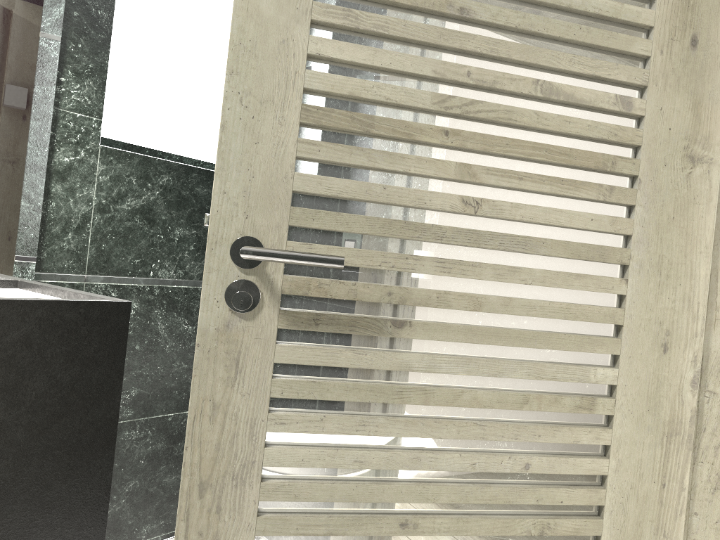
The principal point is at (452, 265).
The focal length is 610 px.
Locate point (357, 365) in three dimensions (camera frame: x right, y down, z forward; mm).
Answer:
(-185, 196, 1200)

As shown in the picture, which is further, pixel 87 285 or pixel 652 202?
pixel 87 285

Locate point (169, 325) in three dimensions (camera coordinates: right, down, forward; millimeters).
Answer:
(-1137, 241, 2474)

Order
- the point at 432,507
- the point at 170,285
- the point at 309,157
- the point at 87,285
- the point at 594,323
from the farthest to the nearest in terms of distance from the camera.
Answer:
1. the point at 170,285
2. the point at 87,285
3. the point at 594,323
4. the point at 432,507
5. the point at 309,157

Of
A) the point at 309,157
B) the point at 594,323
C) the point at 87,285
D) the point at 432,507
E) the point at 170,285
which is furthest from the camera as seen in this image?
the point at 170,285

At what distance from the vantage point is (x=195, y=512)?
3.72ft

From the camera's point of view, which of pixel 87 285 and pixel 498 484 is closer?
pixel 498 484

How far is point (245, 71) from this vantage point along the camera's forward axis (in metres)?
1.14

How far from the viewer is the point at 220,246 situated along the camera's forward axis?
3.73 feet

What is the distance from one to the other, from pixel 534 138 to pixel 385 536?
0.87 meters

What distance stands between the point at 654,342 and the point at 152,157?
1.97 m

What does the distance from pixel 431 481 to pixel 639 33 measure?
3.50 ft

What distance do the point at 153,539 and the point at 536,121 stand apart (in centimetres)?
232

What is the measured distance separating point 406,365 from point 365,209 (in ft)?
1.05

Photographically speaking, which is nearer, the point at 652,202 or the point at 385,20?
the point at 385,20

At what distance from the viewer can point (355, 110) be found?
1.21m

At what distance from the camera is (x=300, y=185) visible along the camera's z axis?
1.17 m

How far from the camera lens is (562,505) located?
4.37ft

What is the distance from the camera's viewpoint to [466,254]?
127 cm

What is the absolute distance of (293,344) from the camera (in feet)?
3.86

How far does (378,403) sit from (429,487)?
20cm

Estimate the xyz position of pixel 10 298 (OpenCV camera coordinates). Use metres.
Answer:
(-1.05, 0.08, 1.47)

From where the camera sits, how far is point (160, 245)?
241 centimetres
